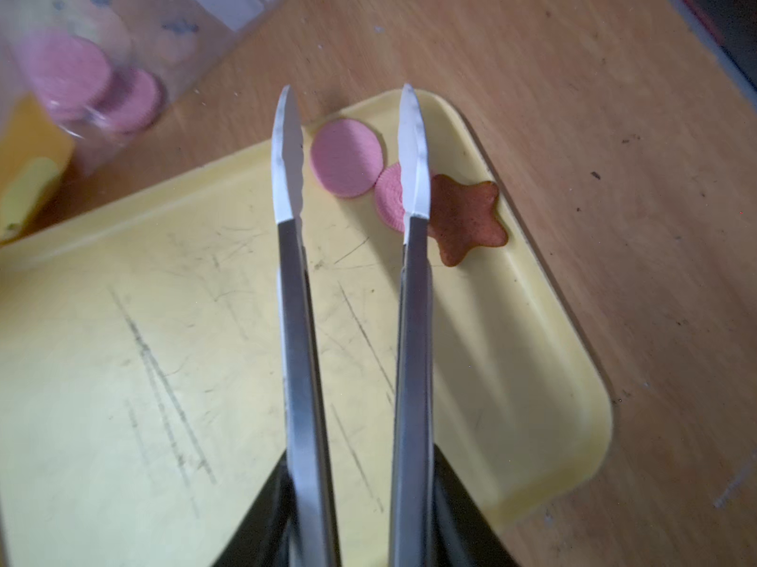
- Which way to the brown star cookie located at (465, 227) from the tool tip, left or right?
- Confirmed: right.
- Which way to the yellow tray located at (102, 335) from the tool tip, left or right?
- Confirmed: left.
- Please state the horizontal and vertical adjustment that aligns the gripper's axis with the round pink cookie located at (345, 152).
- Shift 0.2 in to the left and 2.6 in up.
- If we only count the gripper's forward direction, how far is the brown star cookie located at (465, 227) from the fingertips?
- Still 4.2 in.
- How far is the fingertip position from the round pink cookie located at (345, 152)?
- It's 6.3 in.
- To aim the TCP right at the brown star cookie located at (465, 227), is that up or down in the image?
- Up, toward the brown star cookie located at (465, 227).
